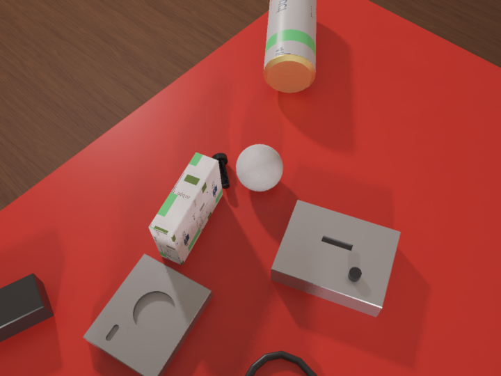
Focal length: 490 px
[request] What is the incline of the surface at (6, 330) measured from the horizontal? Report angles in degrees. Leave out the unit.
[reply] 90
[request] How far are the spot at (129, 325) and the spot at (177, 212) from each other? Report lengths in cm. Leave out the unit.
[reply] 9.5
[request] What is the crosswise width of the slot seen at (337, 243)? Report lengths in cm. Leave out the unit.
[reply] 0.6
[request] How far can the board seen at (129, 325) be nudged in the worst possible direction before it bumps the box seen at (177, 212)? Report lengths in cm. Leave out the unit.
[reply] 0.8
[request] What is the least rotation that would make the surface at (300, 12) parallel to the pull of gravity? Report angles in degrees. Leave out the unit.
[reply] 71
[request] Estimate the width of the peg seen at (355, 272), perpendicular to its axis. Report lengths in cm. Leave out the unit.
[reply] 1.0
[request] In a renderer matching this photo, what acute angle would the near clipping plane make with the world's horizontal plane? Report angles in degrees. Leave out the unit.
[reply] 32
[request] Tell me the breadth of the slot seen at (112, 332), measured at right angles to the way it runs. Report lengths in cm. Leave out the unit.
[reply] 0.5
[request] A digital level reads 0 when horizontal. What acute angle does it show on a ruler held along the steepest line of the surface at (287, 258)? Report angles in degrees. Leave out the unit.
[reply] 0
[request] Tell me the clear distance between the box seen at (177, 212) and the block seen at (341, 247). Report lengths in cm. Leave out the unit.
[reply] 7.0
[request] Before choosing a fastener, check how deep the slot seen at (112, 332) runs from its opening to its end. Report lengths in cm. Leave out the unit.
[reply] 0.3
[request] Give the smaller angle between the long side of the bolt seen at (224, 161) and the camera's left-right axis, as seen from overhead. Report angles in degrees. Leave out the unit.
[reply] 77
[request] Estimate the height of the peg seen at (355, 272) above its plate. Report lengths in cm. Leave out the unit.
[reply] 0.7
